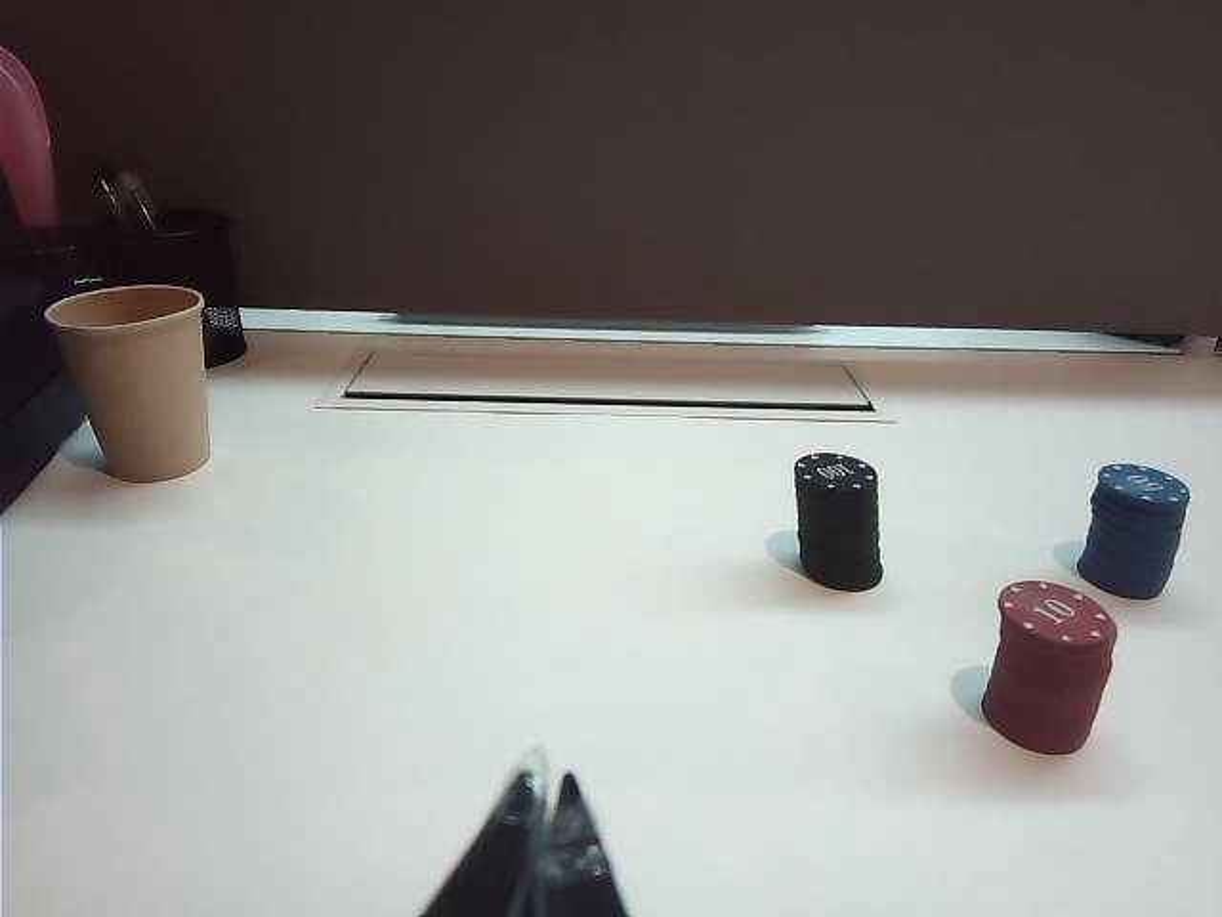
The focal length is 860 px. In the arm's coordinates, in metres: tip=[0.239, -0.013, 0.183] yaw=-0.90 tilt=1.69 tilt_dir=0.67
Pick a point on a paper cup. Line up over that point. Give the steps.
Paper cup: at (136, 379)
Spot straight below the gripper: below the image
Error right in the image ≈ -0.253 m
Error up in the image ≈ 0.367 m
Image right, in the arm's axes = (cos(yaw), sin(yaw)) = (cos(-0.90), sin(-0.90)) = (0.622, -0.783)
Image up, in the arm's axes = (-sin(yaw), cos(yaw)) = (0.783, 0.622)
Move = error right * image right + error up * image up = -0.253 * (0.622, -0.783) + 0.367 * (0.783, 0.622) = (0.130, 0.426) m
Target = tip + move = (0.239, -0.013) + (0.130, 0.426) = (0.369, 0.413) m
Distance to move = sqrt(0.130^2 + 0.426^2) = 0.445 m
Lined up before the move (within 0.02 m)? 0.445 >= 0.02, so no
